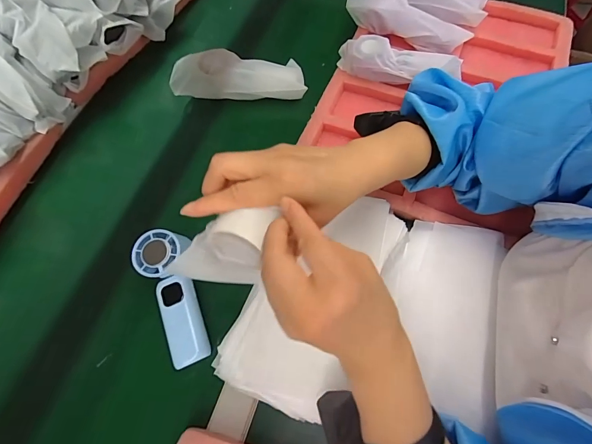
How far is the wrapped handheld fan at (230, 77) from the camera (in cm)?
54.2
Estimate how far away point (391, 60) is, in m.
0.490
